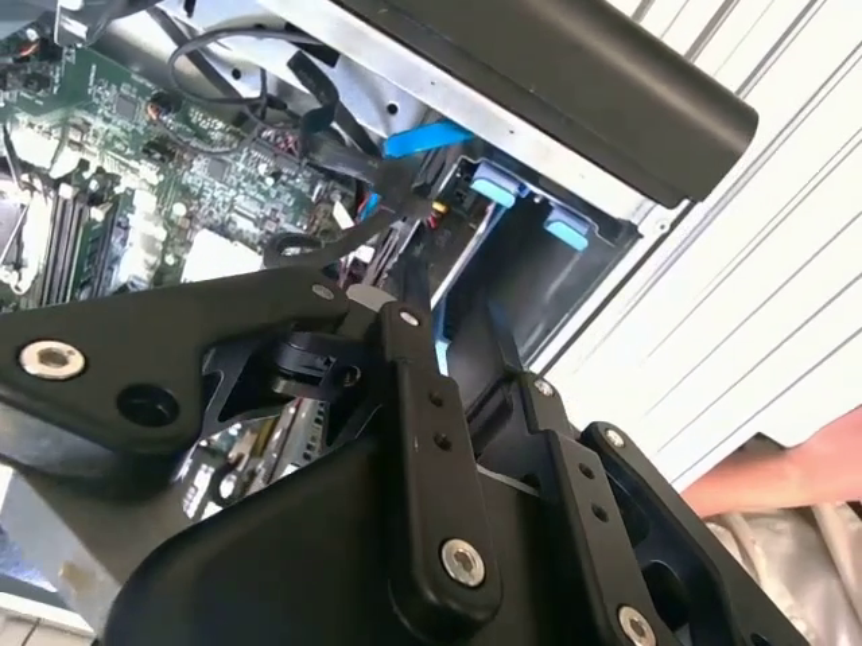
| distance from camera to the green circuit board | 31.5 cm |
